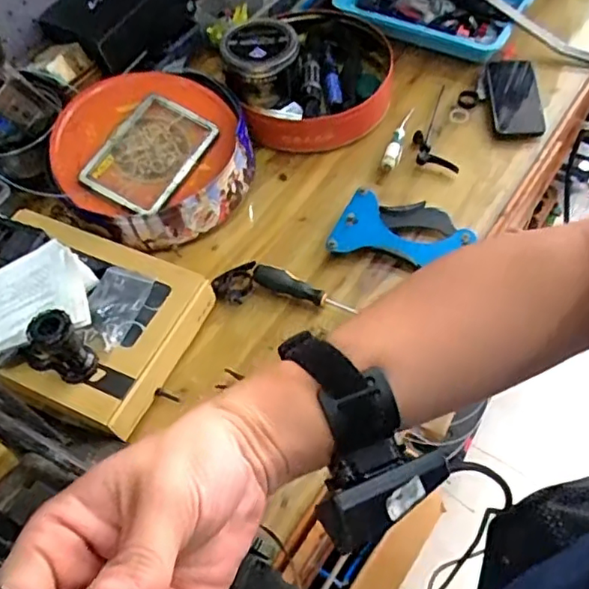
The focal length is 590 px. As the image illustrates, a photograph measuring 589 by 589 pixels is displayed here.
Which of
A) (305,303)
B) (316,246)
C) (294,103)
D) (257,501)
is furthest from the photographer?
(294,103)

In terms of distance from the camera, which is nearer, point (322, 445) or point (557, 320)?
point (322, 445)

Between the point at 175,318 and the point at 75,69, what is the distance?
46.0cm

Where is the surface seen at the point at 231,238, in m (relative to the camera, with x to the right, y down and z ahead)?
(-0.093, -0.082, 0.877)

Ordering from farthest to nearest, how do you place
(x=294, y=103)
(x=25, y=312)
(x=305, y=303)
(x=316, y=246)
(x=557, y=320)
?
(x=294, y=103)
(x=316, y=246)
(x=305, y=303)
(x=25, y=312)
(x=557, y=320)

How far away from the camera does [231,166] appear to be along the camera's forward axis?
85.1 cm

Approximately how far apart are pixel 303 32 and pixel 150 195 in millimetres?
435

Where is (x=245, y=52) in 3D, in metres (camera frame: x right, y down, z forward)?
(-0.077, -0.381, 0.942)

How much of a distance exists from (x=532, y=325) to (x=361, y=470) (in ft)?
0.396

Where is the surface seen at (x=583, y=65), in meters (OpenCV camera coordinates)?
(0.525, -0.416, 1.068)

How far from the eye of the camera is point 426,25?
1.043 meters

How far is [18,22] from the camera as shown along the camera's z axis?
3.103ft

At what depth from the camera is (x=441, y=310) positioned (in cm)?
30.8

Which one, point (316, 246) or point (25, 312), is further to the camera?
point (316, 246)

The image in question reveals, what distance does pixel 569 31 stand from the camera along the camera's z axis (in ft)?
4.589

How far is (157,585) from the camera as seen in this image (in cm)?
19.4

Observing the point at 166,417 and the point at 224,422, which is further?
the point at 166,417

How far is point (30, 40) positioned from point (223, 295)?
54.8 cm

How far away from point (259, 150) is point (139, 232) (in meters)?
0.236

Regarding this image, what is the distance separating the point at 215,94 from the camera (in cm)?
93.5

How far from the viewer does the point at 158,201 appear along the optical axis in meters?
0.825

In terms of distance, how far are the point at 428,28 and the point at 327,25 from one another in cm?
18.0

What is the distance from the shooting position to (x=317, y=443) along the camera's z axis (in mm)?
282
